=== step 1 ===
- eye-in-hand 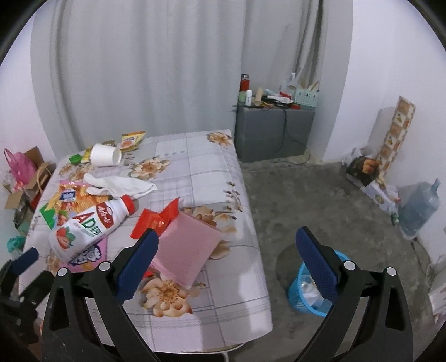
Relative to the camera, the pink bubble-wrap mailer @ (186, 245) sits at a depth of ten inches.
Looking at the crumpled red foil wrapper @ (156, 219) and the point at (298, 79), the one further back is the point at (298, 79).
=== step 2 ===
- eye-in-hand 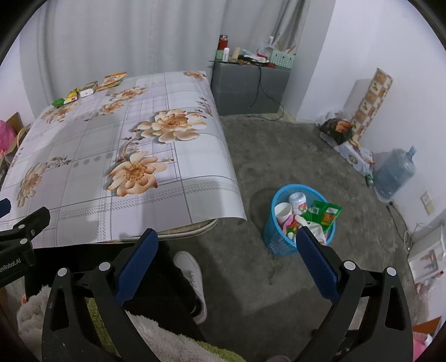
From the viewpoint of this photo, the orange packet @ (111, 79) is sixteen inches away.
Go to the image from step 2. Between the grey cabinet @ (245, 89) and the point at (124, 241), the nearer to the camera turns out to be the point at (124, 241).
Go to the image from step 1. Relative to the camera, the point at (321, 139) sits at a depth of forty-seven inches.
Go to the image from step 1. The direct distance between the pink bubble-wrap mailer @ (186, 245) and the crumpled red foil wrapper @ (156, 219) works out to four inches.
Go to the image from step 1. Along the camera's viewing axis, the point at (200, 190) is fourteen inches out.
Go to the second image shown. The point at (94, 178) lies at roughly eight inches from the camera.
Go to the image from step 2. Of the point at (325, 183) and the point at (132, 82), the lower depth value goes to the point at (132, 82).
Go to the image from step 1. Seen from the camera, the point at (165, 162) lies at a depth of eighteen inches.
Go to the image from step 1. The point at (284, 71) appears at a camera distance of forty-two inches.
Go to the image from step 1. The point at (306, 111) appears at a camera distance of forty-one inches.
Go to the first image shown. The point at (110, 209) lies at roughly ten inches from the camera.
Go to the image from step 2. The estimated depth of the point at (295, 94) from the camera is forty-seven inches.
